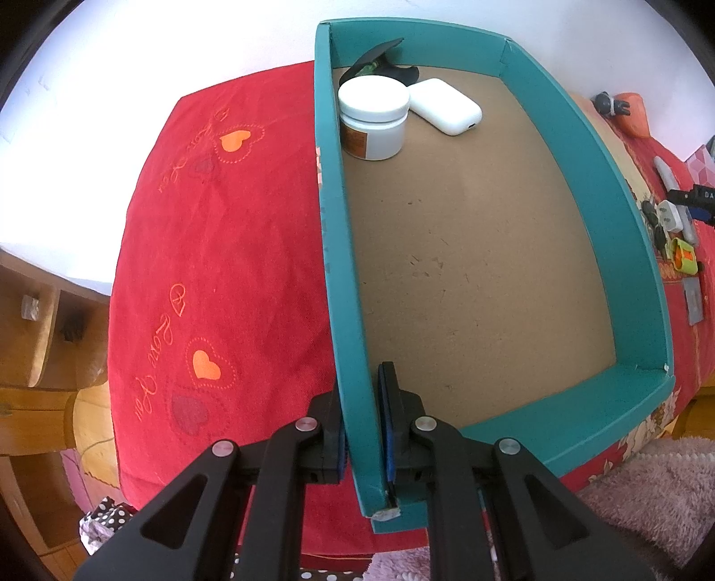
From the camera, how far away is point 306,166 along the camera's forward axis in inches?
6.48

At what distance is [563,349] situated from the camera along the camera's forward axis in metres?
0.137

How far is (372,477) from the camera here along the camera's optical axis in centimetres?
7.5

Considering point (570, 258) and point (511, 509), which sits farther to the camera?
point (570, 258)

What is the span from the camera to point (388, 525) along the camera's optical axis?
0.073 m

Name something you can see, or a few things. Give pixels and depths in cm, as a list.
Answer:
- teal cardboard box (581,188): 14.4 cm

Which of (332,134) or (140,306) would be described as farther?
(140,306)

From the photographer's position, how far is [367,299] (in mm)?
144

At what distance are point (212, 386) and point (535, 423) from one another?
0.593ft

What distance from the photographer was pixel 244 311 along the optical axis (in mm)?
146

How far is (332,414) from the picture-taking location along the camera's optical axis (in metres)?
0.082

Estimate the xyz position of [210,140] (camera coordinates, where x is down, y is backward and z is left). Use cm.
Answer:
(-13.3, -17.5, 12.9)

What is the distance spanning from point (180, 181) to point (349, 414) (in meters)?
0.209

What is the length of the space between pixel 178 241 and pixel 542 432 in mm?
247

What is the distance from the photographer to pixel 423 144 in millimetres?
166

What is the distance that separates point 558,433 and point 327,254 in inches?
5.30

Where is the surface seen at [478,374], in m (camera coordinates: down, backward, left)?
(0.040, -0.135, -0.061)

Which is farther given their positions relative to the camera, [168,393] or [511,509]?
[168,393]
